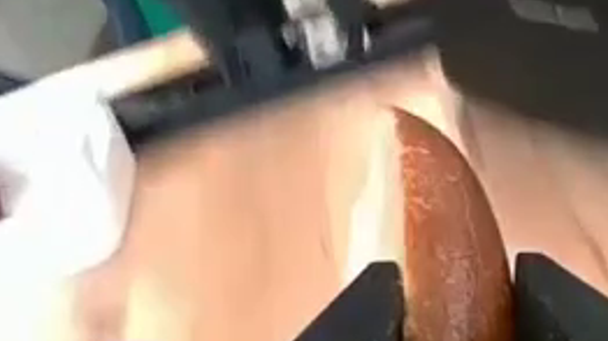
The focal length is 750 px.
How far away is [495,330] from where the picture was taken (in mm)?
89

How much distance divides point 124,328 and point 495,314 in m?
0.429

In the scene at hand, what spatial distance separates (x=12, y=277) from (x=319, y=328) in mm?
520

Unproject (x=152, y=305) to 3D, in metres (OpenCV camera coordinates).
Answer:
(-0.097, 0.087, 0.496)

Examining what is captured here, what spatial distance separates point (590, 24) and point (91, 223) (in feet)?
1.163

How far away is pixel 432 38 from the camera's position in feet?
1.999

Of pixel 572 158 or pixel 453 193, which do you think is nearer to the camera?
pixel 453 193

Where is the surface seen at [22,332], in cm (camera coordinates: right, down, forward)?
(-19.0, 11.0, 52.4)

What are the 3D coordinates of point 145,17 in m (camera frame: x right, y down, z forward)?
(-0.404, -0.393, 1.975)

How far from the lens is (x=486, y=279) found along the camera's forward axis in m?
0.093

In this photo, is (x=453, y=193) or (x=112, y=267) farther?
(x=112, y=267)

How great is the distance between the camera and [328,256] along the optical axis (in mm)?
470

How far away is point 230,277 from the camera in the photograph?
0.491m

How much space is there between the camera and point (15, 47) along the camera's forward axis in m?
3.119

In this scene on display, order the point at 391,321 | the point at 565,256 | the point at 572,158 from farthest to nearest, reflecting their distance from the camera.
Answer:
the point at 572,158, the point at 565,256, the point at 391,321

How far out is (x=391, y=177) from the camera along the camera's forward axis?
0.108m

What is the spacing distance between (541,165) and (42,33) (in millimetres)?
2980

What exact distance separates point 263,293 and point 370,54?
0.791 ft

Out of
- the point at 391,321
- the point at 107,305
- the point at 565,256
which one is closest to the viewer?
the point at 391,321

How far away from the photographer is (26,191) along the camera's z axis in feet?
2.042

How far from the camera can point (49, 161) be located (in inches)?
24.14

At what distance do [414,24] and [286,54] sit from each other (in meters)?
0.108

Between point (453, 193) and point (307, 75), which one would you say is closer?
point (453, 193)
